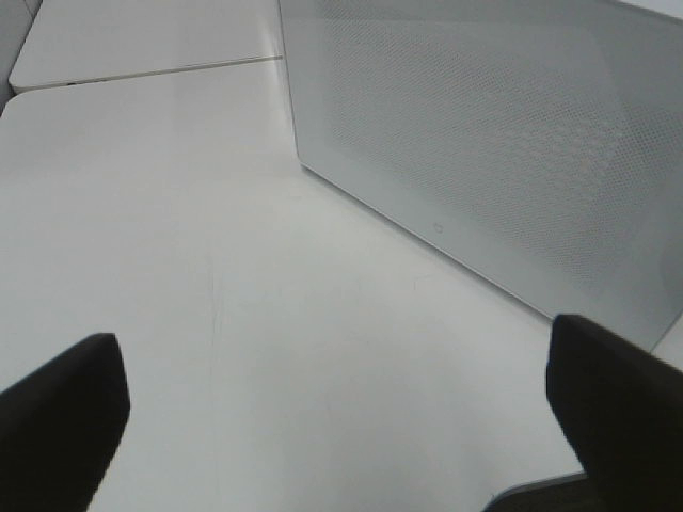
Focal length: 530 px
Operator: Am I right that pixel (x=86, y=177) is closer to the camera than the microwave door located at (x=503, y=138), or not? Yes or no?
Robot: No.
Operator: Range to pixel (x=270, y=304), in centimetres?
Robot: Roughly 44.0 cm from the viewpoint.
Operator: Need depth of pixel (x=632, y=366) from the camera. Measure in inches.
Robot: Depth: 3.7 in.
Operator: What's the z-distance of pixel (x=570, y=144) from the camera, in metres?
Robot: The depth is 0.299 m.
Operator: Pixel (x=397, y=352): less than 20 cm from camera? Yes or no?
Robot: No.
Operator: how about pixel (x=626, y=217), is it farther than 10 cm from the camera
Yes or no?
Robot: Yes.
